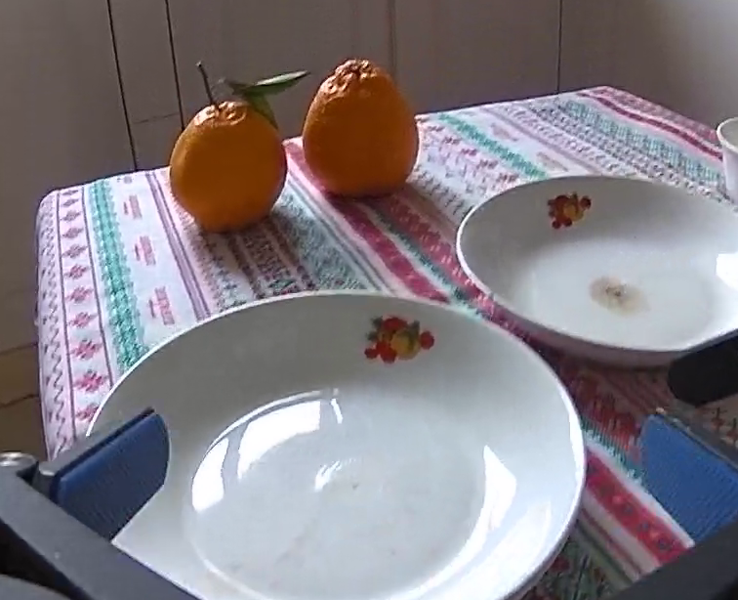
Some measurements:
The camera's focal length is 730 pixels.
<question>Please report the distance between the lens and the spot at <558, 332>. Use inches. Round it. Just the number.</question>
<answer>13</answer>
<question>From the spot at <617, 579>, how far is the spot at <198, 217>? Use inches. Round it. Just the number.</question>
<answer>13</answer>
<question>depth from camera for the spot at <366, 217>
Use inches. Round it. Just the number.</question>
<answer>19</answer>
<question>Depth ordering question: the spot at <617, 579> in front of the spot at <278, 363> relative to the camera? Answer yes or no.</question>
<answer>yes</answer>
